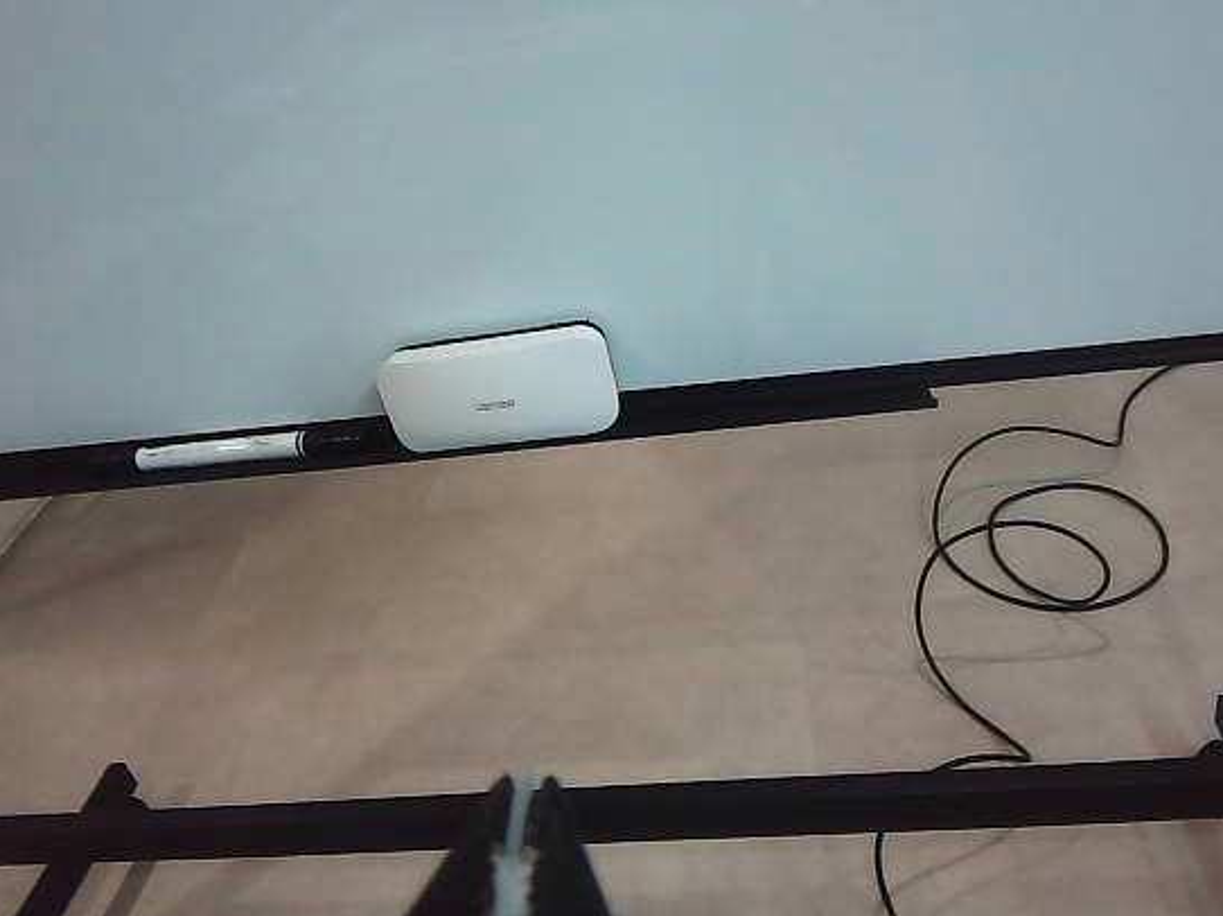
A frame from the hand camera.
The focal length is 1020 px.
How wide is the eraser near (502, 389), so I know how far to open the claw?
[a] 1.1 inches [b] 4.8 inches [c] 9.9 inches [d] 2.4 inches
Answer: d
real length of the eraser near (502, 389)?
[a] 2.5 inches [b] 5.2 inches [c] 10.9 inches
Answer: b
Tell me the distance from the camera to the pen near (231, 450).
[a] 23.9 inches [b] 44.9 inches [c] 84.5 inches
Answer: a
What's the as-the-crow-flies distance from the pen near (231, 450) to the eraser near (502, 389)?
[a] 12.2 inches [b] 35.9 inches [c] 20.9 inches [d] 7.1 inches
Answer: d
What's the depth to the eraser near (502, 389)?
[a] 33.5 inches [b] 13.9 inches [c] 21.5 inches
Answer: c
